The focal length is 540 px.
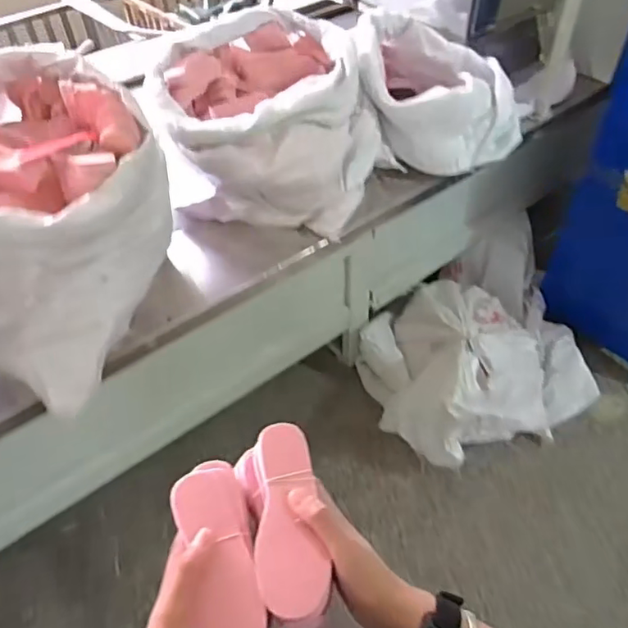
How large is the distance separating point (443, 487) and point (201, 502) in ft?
4.42

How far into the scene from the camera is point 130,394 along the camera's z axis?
149.7 centimetres

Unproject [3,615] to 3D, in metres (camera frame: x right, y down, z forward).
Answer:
(-0.790, 0.767, 1.385)

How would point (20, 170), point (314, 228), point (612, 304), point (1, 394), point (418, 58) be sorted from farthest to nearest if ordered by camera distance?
1. point (612, 304)
2. point (418, 58)
3. point (314, 228)
4. point (1, 394)
5. point (20, 170)

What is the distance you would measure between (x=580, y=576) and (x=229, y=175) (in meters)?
1.42

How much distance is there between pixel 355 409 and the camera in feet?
5.81

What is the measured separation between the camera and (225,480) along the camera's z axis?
459mm

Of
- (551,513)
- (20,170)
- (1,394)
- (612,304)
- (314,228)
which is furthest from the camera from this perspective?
(612,304)

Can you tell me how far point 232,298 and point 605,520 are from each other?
4.209 feet

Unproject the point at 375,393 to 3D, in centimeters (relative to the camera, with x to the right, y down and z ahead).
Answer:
(20.6, 26.5, 180.8)

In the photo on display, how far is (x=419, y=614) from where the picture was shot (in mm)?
420

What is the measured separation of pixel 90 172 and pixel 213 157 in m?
0.32

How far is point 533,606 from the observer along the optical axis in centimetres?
145.5

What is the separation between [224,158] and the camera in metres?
1.06

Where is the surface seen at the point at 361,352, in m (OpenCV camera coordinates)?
(0.160, 0.127, 1.818)

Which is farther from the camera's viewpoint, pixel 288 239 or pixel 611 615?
pixel 611 615

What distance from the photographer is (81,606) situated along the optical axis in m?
1.41

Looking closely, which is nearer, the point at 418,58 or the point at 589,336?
the point at 418,58

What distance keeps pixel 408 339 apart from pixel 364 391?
0.24 meters

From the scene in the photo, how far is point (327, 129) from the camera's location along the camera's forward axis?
1095 millimetres

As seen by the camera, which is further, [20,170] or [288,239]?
[288,239]

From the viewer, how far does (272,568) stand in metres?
0.42

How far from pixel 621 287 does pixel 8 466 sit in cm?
189.1
